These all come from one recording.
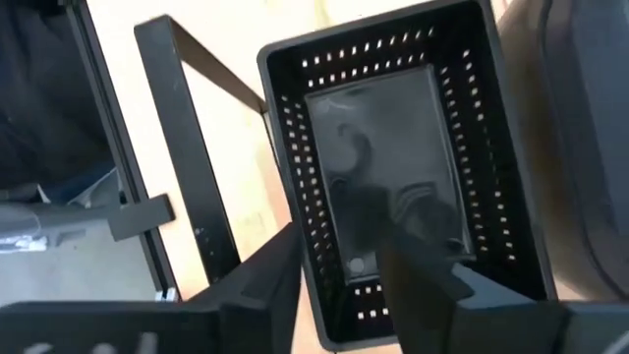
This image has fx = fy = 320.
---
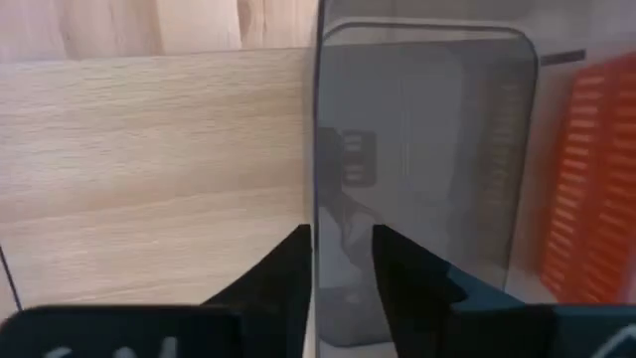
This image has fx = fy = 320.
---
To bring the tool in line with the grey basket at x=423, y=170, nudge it right.
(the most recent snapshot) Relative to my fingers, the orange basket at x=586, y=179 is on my right.
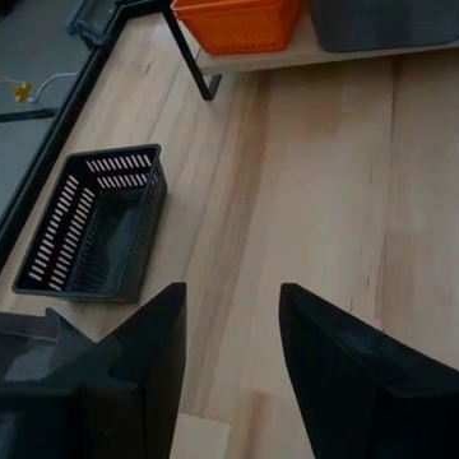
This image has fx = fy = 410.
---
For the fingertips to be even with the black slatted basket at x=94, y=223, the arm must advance 32.6 cm.
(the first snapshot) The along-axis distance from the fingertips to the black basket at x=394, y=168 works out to 11.1 cm.
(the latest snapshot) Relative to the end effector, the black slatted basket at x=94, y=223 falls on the left.
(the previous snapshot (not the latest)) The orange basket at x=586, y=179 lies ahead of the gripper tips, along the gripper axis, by 6.7 cm.
